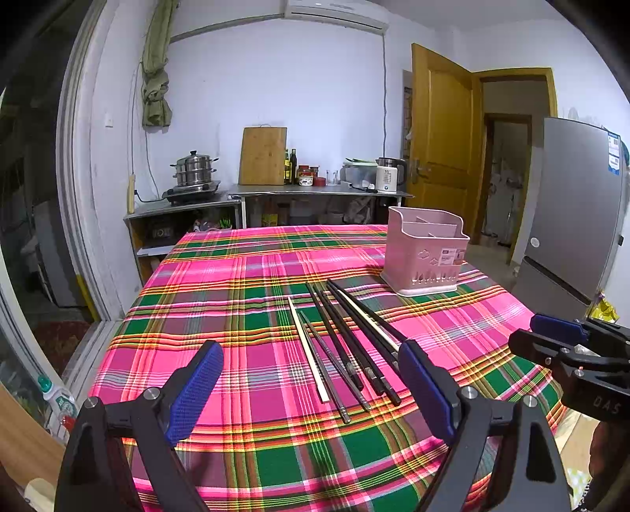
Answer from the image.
The surface at [293, 470] lies at roughly 15.6 cm from the camera.
From the viewpoint of this photo, the surface at [461, 279] is 46.8 cm away.
Straight-line distance, the surface at [252, 300] to the surface at [461, 279]: 43.8 cm.
How much farther the surface at [376, 134] is than the surface at [252, 300] from the camera: 129.9 cm.
Judging by eye, the surface at [230, 276] is 44.6 cm from the camera.
distance from the surface at [271, 237] to the surface at [160, 162] is roughly 147.1 cm
The camera is separated from the surface at [271, 237] by 66.3 cm.
The surface at [376, 134] and the surface at [293, 470] are 208.9 cm apart.
